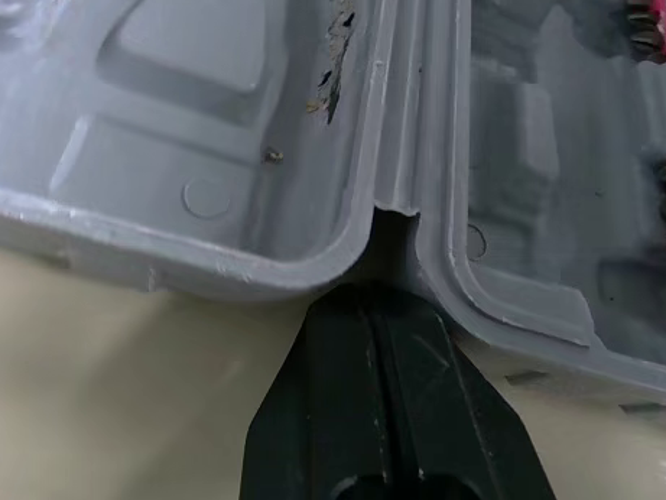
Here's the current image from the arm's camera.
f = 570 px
What distance separates the spot at pixel (168, 268) from the camera?
1) 151 millimetres
2) 75 millimetres
2
What depth does the camera see the spot at pixel (197, 109) at?
1) 389 millimetres
2) 773 millimetres
3) 99 millimetres
4) 196 millimetres
3
i need the depth for the spot at pixel (299, 84)
1) 105 millimetres
2) 199 millimetres
1
What is the distance between the camera and the spot at pixel (218, 406)?
1) 89 millimetres
2) 190 millimetres
3) 870 millimetres
4) 406 millimetres
1
How far away from the viewer does the spot at pixel (552, 133) sit?
1) 119 millimetres
2) 59 millimetres
3) 240 millimetres
1
Who is nearer to the camera, the spot at pixel (422, 382) or the spot at pixel (317, 70)?
1) the spot at pixel (422, 382)
2) the spot at pixel (317, 70)
1
Find the real distance, not the image one, between the spot at pixel (552, 133) and the spot at pixel (299, 84).
1) 54 millimetres
2) 25 millimetres
1
